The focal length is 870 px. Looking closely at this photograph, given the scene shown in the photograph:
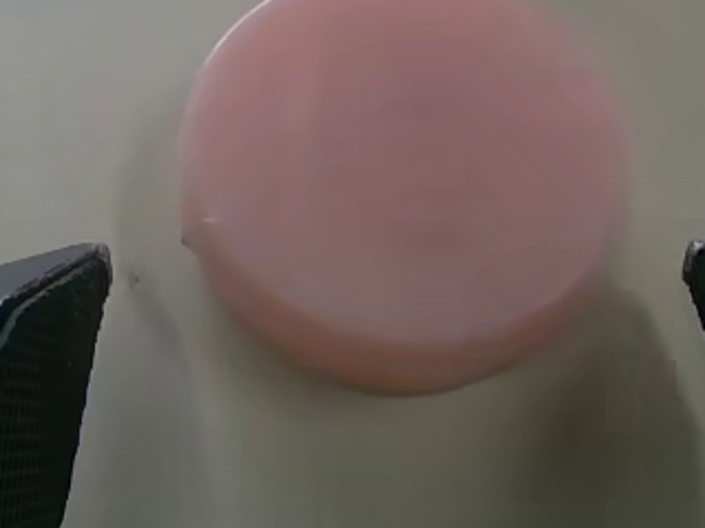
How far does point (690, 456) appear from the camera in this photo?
4.13 inches

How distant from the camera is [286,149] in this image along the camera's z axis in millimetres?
101

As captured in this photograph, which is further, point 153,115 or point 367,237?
point 153,115

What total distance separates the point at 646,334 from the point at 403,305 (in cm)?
3.4

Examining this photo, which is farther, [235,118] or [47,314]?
[235,118]

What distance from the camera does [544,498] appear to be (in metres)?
0.103

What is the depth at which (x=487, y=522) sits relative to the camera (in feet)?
0.331

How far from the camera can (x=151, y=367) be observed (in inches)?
4.18

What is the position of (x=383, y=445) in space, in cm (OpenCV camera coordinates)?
(0.3, 2.1, 10.4)

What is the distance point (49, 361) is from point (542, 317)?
52 millimetres

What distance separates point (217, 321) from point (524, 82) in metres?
0.048

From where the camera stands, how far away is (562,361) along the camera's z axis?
0.354ft

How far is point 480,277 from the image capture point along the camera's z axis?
0.320ft

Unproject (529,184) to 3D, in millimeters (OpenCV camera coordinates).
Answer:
(20, -9, 101)

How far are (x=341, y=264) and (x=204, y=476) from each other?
2.9 centimetres

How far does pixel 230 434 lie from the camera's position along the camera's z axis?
0.340 ft

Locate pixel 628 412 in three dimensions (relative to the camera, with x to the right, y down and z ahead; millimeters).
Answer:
(33, 17, 107)

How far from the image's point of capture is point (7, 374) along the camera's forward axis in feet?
0.230

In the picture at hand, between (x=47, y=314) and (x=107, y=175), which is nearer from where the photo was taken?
(x=47, y=314)

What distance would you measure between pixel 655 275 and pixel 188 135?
0.061 metres
